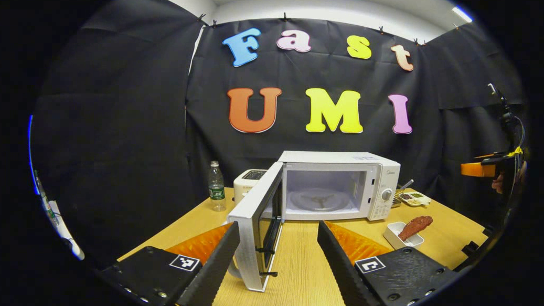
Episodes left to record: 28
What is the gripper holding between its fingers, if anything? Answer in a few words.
Nothing
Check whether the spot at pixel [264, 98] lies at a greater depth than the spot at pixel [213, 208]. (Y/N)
Y
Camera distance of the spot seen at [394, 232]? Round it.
13 in
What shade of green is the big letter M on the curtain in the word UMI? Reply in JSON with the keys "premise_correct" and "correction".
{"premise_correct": false, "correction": "The letter M is yellow, not green."}
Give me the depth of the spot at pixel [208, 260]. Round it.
3 in
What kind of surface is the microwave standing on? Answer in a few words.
A light wooden table
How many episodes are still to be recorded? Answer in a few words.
28 episodes
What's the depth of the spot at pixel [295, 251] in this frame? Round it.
15 in
